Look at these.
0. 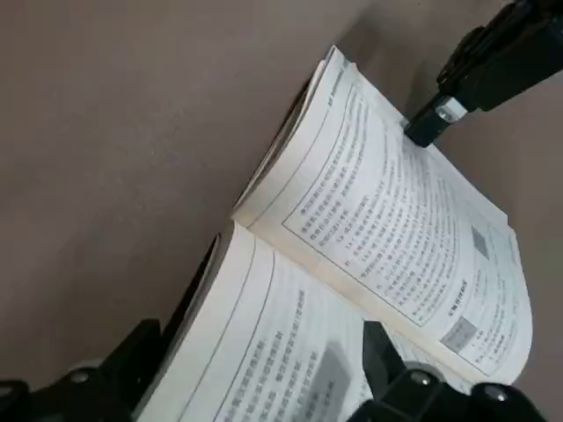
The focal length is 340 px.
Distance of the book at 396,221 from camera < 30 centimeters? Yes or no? Yes.
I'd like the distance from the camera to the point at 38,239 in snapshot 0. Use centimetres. 13.9
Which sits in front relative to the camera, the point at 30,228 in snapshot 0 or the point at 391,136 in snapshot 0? point at 30,228 in snapshot 0
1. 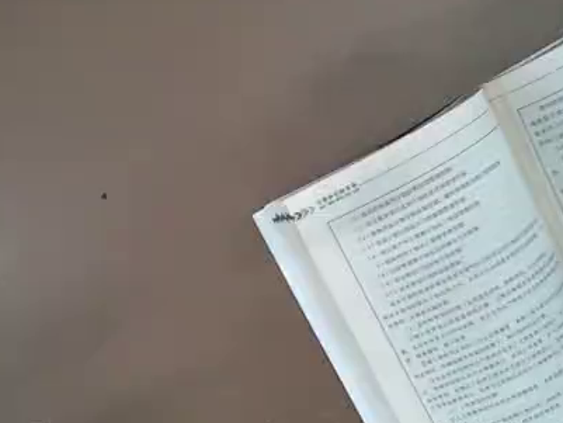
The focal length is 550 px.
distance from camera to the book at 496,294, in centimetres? 33.7
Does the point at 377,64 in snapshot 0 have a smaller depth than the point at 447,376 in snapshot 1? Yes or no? Yes.
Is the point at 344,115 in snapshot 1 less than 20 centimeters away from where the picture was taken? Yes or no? No.
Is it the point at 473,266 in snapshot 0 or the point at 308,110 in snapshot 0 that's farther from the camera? point at 473,266 in snapshot 0
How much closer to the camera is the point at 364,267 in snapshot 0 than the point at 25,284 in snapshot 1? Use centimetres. 14.4
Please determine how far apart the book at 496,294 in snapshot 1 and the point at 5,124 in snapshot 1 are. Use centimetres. 32.0
